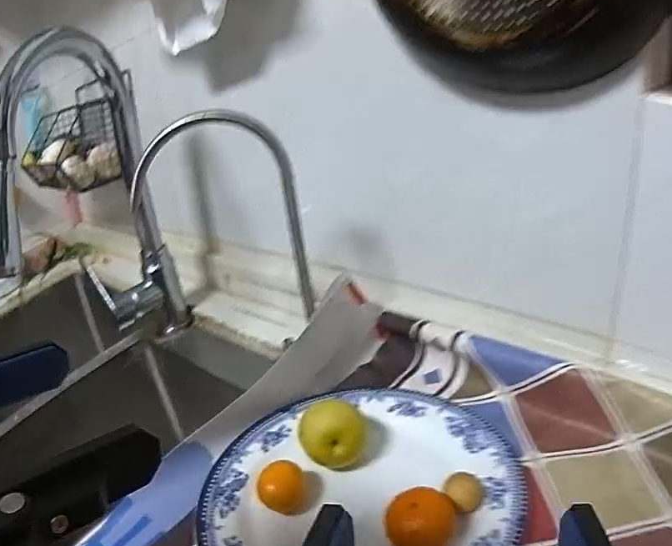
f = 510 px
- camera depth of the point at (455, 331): 408 mm
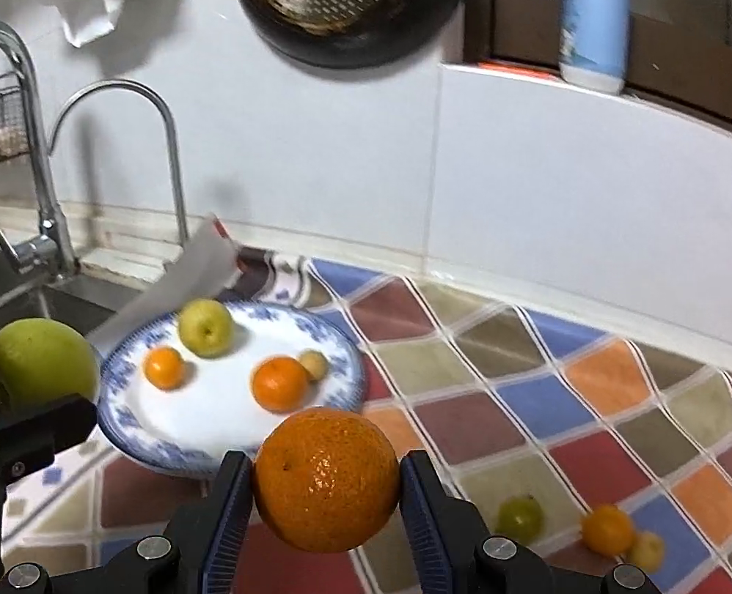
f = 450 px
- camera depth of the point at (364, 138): 408 mm
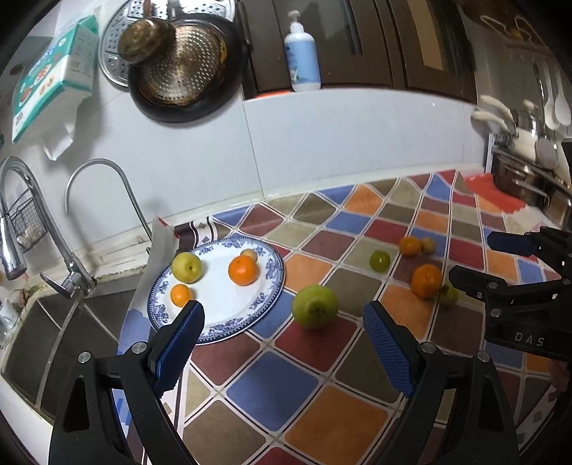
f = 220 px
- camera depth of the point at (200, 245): 418 mm
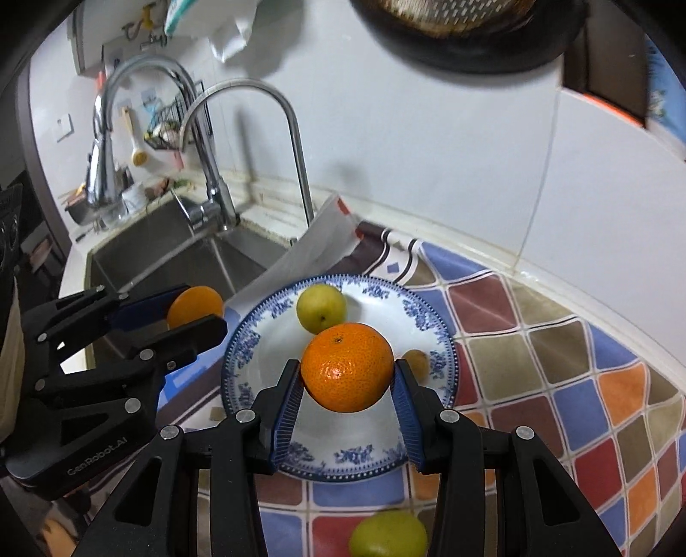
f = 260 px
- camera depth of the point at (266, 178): 462 mm
